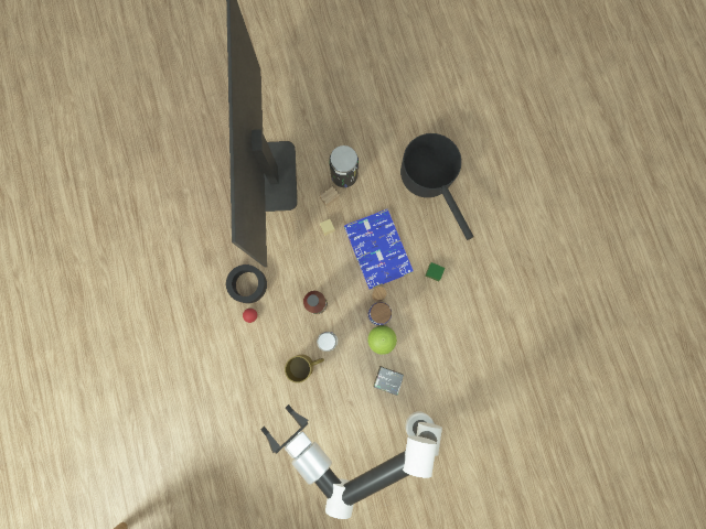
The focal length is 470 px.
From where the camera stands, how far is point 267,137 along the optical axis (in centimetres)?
147.0

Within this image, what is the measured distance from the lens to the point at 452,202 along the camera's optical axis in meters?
1.33

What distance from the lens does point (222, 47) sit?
4.959ft

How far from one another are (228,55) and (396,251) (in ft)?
2.27

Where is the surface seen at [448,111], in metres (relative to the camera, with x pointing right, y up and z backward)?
(0.300, 0.480, -1.484)

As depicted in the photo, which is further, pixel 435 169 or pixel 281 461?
pixel 435 169

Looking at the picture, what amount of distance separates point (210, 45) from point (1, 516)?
1.51 metres

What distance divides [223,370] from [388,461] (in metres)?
0.59

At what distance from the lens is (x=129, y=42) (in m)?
1.51

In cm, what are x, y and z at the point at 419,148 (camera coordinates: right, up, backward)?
(20.7, 36.1, -146.2)

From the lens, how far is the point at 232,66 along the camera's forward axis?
3.308ft

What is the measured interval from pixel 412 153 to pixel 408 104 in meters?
0.17

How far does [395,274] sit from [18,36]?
1426 mm

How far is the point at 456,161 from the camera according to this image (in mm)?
1408

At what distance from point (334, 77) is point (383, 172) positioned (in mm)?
348

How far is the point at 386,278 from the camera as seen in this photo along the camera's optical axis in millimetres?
1388

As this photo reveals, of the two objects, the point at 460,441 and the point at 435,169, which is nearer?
the point at 460,441

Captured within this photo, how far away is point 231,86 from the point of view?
0.99 meters

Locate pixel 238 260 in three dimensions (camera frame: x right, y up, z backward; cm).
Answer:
(-34.2, 1.2, -141.4)

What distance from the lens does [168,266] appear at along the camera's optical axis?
4.629 ft
